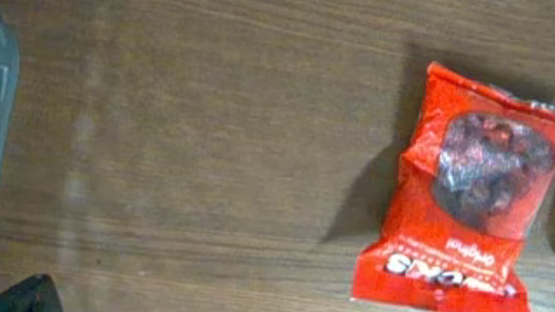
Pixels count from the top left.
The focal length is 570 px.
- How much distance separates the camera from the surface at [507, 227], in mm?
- 357 millimeters.
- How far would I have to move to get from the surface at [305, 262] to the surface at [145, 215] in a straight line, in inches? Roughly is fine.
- 4 inches.
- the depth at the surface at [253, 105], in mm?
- 388 millimeters.
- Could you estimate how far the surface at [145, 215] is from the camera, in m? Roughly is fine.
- 0.40 meters.
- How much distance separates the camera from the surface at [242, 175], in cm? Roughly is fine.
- 39 centimeters.
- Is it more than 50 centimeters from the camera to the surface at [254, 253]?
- Nope.
